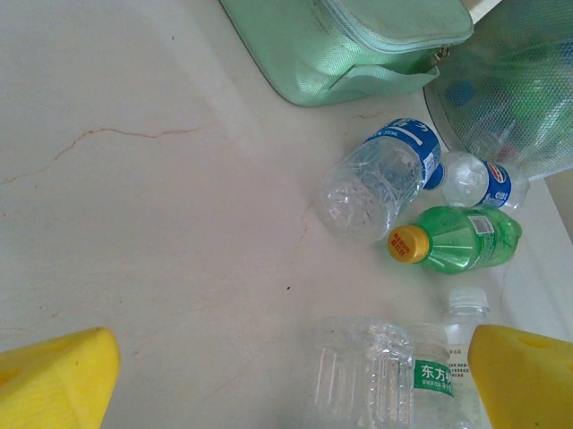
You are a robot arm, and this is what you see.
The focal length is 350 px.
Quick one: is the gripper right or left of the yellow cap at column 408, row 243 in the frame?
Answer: Left.
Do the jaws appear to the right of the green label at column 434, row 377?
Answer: Nope.
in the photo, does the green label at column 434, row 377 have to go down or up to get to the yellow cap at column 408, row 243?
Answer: Up.
